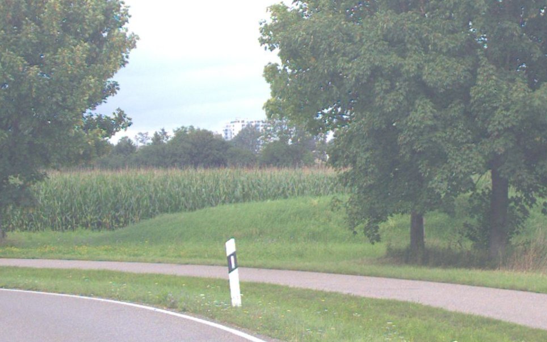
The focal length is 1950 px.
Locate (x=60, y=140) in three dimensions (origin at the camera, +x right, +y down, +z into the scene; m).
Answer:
(-6.24, -0.89, 57.09)

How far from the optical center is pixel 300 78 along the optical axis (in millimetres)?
43223

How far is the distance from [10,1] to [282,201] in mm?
10791

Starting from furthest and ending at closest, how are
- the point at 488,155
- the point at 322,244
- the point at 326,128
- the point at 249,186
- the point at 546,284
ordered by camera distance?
the point at 249,186 > the point at 322,244 > the point at 326,128 > the point at 488,155 > the point at 546,284

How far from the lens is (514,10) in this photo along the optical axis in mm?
44410

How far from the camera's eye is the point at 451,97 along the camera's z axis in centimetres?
3976

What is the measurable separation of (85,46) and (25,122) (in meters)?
5.63

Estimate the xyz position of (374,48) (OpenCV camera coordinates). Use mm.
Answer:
(2053, -2455, 39471)

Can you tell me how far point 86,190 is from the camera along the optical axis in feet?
253

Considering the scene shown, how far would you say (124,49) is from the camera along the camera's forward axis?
57.8m

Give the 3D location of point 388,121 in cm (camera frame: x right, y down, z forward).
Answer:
(231, -99, 3935)

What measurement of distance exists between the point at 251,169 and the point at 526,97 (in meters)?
40.1

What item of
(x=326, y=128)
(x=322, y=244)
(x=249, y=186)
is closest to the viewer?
(x=326, y=128)

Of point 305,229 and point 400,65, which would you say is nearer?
point 400,65

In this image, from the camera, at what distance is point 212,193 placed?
246 feet

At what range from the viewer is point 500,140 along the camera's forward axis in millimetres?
38541

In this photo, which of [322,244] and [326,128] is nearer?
[326,128]

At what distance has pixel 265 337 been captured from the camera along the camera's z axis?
2162cm

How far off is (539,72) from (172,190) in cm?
3774

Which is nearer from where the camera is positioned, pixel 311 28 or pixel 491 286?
pixel 491 286

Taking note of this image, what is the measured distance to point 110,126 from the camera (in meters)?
56.3

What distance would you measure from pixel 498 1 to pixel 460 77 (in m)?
1.68

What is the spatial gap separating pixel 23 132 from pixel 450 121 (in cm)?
2080
